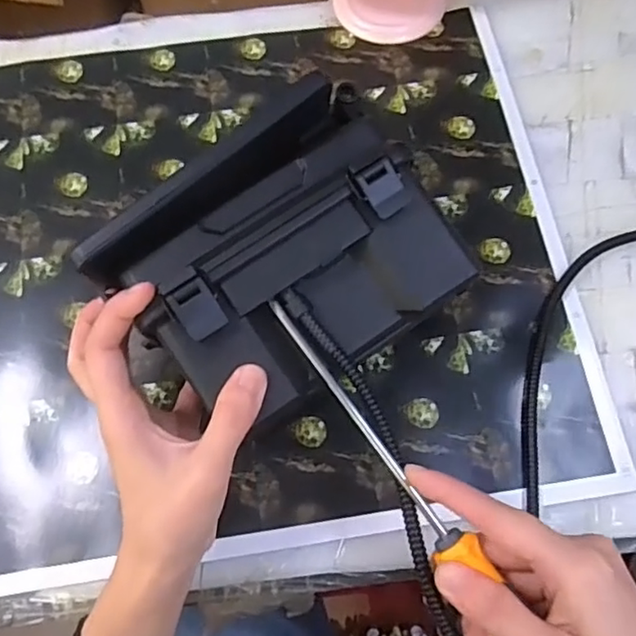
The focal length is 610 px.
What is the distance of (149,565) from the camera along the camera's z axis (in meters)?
0.29

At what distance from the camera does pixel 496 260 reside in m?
0.42

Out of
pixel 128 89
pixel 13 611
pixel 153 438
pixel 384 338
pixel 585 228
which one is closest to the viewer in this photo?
pixel 153 438

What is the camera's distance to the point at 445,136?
458 mm

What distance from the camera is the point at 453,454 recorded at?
0.38 metres

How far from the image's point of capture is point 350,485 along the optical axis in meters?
0.38

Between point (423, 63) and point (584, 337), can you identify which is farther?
point (423, 63)

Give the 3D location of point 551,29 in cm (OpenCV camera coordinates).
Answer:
(18.8, -23.2, 49.1)

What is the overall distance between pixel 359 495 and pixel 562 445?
0.424ft

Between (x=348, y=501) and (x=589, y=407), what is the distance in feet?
0.54

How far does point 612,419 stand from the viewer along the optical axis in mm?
384

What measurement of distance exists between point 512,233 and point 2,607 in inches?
16.03

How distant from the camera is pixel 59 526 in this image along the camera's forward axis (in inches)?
14.93

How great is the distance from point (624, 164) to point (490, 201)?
10.5 centimetres

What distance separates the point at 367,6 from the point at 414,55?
60 mm

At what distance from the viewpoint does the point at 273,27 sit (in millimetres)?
499

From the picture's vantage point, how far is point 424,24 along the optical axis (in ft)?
1.62

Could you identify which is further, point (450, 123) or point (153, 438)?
point (450, 123)

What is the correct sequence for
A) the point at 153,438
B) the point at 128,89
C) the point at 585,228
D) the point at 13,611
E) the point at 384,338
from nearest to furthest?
the point at 153,438
the point at 384,338
the point at 13,611
the point at 585,228
the point at 128,89

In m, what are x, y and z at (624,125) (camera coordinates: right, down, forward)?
(0.230, -0.144, 0.458)

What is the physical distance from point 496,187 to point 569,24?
167 millimetres

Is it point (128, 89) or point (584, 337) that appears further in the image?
point (128, 89)

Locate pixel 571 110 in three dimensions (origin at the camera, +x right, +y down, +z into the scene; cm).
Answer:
(19.3, -15.8, 46.5)
